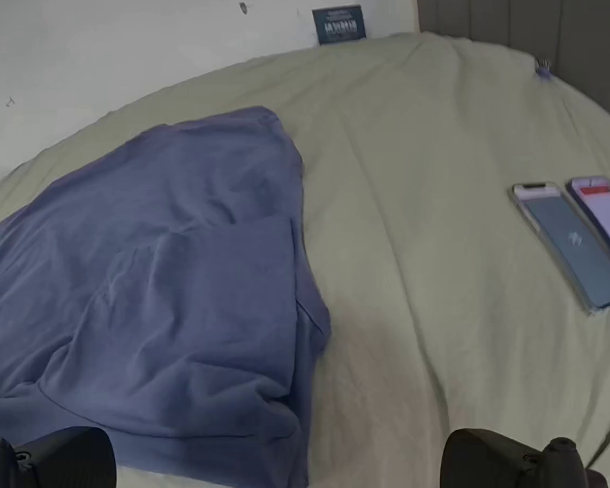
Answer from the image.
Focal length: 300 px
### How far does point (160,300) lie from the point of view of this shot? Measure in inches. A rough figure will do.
8in

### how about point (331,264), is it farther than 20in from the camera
no

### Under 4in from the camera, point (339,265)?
no

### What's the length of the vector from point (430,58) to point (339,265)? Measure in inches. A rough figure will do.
23in

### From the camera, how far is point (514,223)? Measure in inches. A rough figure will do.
9in

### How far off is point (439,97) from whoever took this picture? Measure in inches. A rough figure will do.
15in

